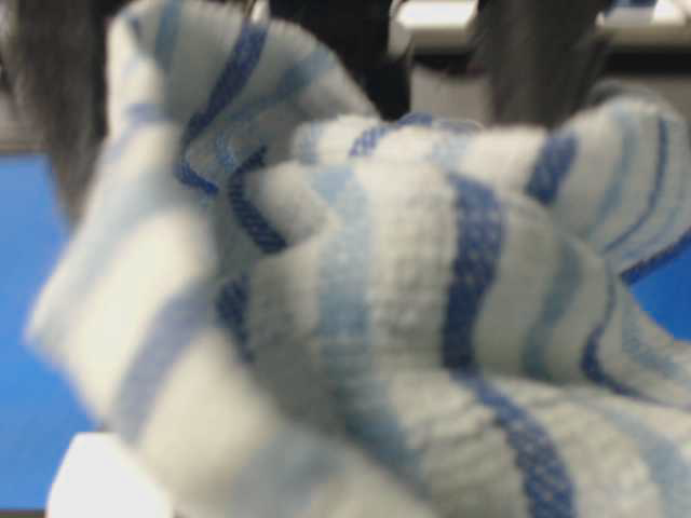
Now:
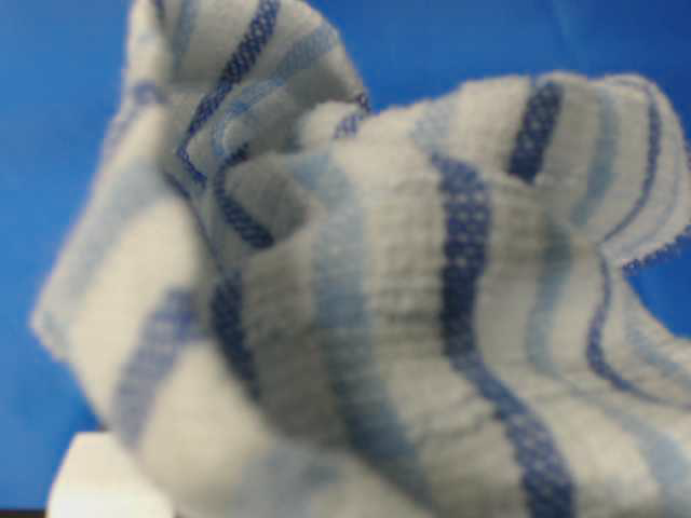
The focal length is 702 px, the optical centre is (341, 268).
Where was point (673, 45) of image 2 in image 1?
out of view
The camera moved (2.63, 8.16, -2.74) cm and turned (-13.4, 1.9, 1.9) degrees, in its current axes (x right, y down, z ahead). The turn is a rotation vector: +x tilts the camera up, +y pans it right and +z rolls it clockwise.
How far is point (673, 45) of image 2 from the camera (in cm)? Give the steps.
In image 1: out of view, so can't triangulate
Estimated depth ~ 48.6 cm
